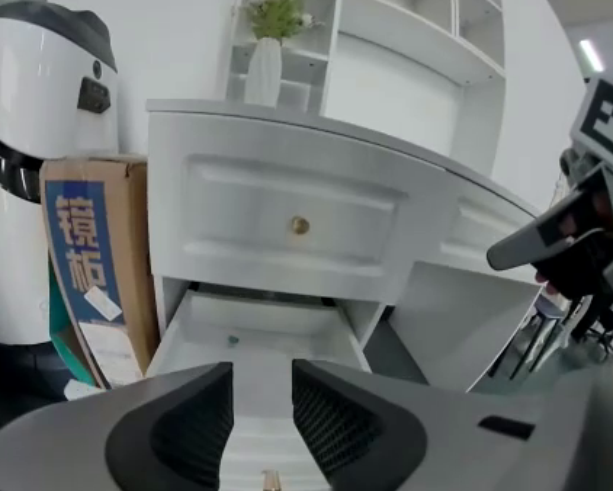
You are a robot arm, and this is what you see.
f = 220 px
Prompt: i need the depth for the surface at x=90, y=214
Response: 19.8 cm

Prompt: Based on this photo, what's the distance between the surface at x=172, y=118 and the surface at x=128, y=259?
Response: 19.2 cm

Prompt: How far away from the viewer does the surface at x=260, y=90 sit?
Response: 40.1 cm

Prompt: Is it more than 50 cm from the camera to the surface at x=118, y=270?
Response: Nope

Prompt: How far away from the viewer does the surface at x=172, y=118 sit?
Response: 19.7 cm

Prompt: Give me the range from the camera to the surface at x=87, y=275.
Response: 22.2 cm

